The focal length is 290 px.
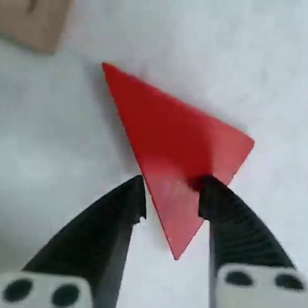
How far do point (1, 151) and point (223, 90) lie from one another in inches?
3.99

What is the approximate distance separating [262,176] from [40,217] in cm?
11.1

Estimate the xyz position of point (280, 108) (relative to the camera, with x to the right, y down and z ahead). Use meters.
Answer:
(0.058, -0.021, 0.133)

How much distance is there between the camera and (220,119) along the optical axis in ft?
0.440

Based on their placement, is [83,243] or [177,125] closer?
[83,243]

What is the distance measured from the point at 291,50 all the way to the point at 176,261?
4.75 inches

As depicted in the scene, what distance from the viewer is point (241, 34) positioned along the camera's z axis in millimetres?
122

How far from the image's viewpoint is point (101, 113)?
12.8cm

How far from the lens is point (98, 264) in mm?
87

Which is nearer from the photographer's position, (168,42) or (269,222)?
(168,42)

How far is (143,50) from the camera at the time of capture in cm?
12.1

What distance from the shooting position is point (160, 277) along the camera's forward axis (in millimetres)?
164

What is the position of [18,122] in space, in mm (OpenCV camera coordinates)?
(-58, -13, 126)

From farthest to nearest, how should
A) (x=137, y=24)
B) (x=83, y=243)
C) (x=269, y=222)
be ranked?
(x=269, y=222) > (x=137, y=24) > (x=83, y=243)

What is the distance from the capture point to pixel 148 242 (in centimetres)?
15.5

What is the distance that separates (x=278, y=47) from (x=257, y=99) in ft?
0.077

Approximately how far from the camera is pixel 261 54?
0.125 metres

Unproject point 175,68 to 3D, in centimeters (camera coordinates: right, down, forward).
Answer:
(0.9, -3.7, 12.5)

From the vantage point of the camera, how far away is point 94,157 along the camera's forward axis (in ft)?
0.438

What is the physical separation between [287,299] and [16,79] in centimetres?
12.1

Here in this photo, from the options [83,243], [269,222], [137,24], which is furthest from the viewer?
[269,222]

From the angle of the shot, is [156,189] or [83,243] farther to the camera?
[156,189]

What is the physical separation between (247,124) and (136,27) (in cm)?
6.5
